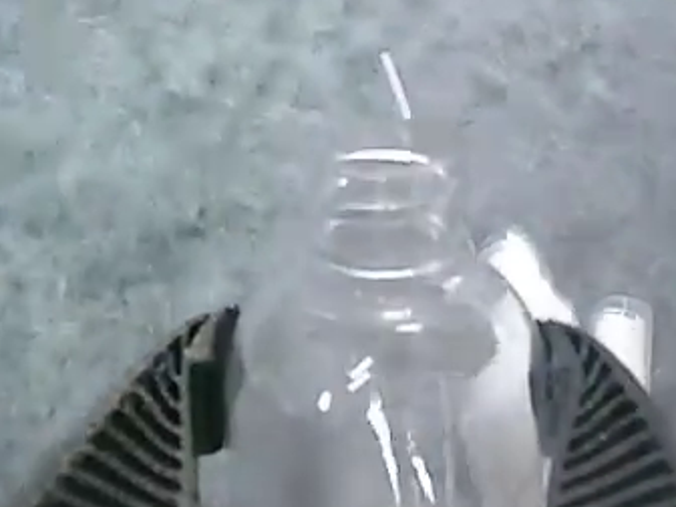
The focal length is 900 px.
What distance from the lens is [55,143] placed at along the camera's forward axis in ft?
0.836

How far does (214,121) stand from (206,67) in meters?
0.019

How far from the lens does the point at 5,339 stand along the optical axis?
23.2 cm

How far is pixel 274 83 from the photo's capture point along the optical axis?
0.270 meters

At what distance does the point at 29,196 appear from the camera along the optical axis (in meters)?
0.248

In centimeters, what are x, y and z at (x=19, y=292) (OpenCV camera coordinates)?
(-7.9, 0.9, 23.7)

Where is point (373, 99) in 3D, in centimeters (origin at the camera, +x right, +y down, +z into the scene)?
(1.0, -4.6, 27.0)

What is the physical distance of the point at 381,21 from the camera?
283 mm

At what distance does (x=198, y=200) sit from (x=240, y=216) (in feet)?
0.041

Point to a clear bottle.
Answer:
(381,306)

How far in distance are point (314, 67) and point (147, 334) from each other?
94mm

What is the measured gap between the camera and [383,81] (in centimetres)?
27.4

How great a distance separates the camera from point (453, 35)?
0.284 metres

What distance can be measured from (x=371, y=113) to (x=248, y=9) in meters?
0.052

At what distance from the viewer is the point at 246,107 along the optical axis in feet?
0.871
